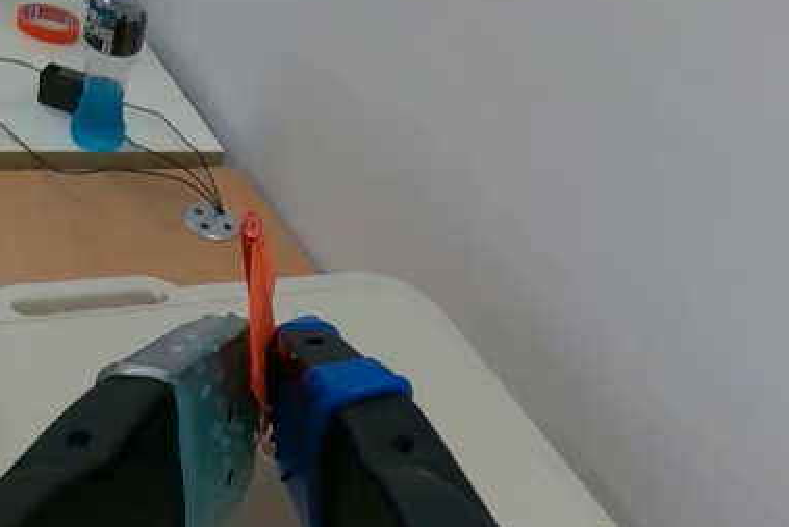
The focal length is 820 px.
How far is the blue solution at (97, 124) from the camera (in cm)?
98.8
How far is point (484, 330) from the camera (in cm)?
80.3
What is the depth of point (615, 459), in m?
0.70
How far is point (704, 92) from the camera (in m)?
0.59
